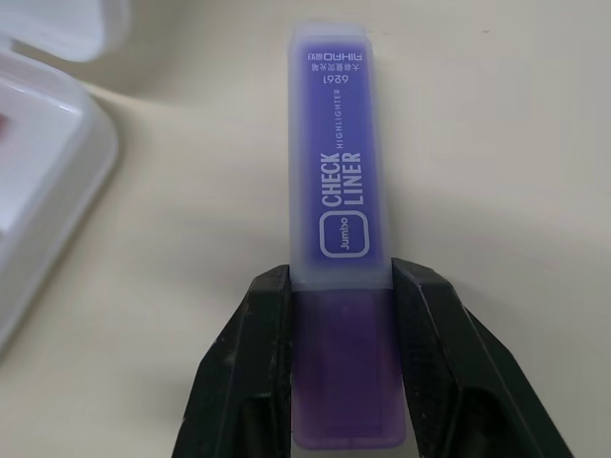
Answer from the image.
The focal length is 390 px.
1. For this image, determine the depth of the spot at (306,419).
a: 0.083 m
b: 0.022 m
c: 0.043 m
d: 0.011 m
a: 0.083 m
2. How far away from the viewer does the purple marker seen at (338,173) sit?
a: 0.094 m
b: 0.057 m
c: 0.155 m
a: 0.094 m
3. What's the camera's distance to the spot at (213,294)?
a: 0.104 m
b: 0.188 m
a: 0.104 m
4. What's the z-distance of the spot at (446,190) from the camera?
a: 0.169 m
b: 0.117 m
b: 0.117 m
